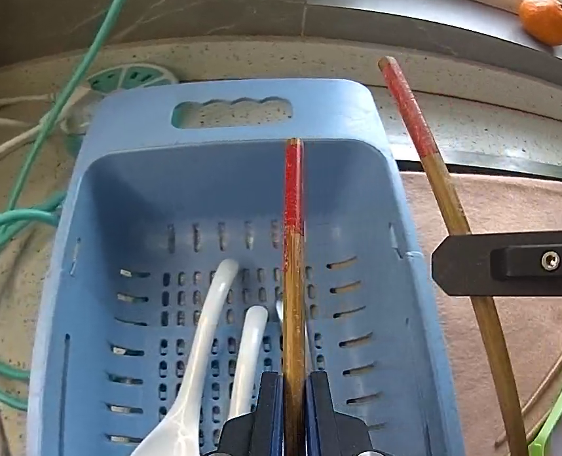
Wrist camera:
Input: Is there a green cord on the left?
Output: Yes, there is.
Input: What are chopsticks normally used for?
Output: They are used for picking up and eating food.
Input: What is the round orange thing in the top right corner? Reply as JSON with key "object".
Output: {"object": "orange citrus fruit"}
Input: In terms of distance from the camera, by what margin does the surface at column 559, row 45 exceed the blue basket at column 371, row 120, in centimeters?
Output: My estimate is 13.9 cm.
Input: How far off is the surface at column 532, row 360 from the blue basket at column 371, row 120, in centimeters?
Output: Around 17.9 cm.
Input: Camera distance of the surface at column 471, row 61, in centimeters?
Output: I'd say 38.6 cm.
